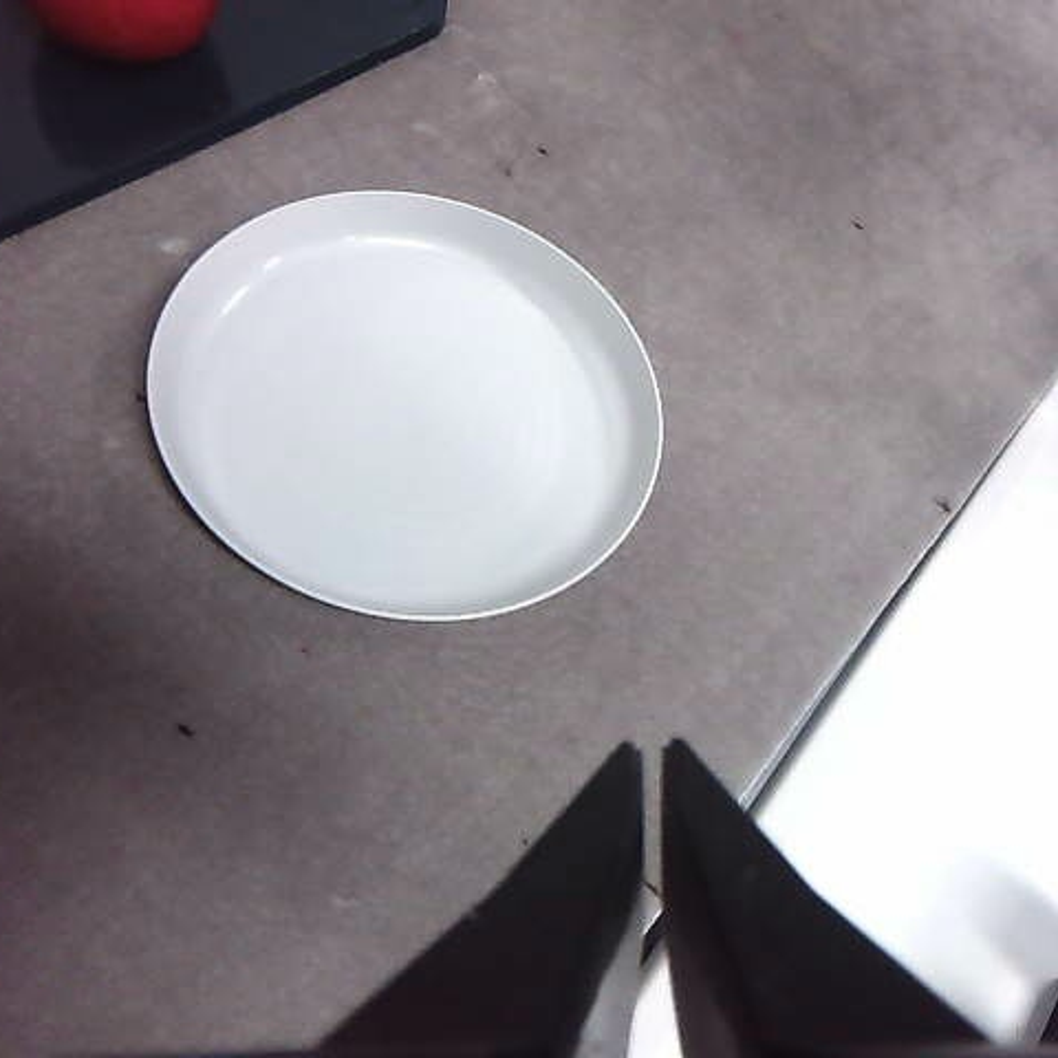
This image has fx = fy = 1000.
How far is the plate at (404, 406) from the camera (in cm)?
36.1
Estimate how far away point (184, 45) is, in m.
0.41
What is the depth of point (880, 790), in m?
0.39
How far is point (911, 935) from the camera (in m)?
0.37
